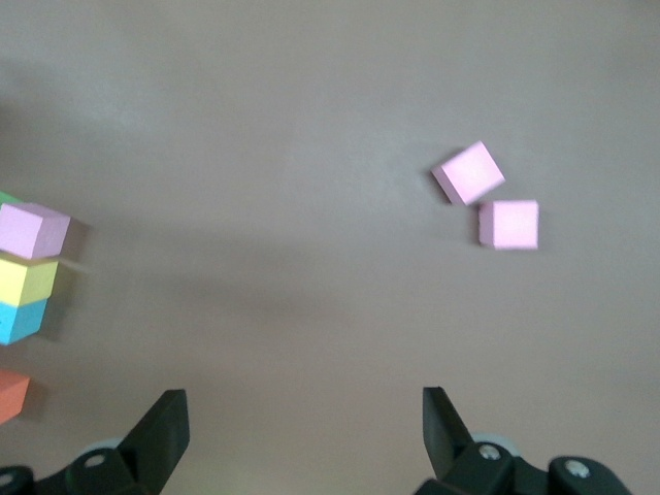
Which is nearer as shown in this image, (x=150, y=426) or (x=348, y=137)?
(x=150, y=426)

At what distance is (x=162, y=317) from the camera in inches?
24.55

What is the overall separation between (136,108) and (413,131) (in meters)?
0.410

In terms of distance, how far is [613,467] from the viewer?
0.636m

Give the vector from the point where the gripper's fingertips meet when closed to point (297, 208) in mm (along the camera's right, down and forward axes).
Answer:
(-42, -120, 436)

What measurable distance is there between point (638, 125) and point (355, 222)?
1.428 ft

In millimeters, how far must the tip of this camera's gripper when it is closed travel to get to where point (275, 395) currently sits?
508

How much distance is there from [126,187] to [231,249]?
0.184 m

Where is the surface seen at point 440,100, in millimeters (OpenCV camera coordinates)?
(158, -216, 578)

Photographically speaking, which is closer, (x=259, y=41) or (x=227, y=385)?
(x=259, y=41)

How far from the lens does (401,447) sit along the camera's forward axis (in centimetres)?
64.0

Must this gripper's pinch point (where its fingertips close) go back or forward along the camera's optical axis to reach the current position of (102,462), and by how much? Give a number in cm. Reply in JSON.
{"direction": "back", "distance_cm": 6.2}

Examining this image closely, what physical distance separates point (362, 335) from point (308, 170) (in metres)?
0.265

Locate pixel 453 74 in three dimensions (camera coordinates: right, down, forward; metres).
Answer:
(0.175, -0.252, 0.573)

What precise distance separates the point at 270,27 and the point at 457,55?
27.2cm

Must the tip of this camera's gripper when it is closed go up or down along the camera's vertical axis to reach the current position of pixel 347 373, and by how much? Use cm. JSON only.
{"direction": "down", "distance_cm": 13.7}

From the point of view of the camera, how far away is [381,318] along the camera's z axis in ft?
2.023

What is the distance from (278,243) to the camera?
23.89 inches

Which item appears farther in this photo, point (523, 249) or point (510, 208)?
point (523, 249)

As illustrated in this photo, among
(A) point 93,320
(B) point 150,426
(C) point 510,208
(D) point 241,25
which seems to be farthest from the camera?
(A) point 93,320

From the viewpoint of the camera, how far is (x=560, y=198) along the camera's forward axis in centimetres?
59.0

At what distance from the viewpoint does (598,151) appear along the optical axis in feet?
1.906

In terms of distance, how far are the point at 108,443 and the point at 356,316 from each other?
0.461 metres

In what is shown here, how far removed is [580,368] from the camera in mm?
619

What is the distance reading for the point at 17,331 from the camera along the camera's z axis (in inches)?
22.79

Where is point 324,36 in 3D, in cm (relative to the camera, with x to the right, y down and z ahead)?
(-1.2, -30.6, 57.1)

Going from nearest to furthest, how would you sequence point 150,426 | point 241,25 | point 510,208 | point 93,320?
point 150,426
point 510,208
point 241,25
point 93,320
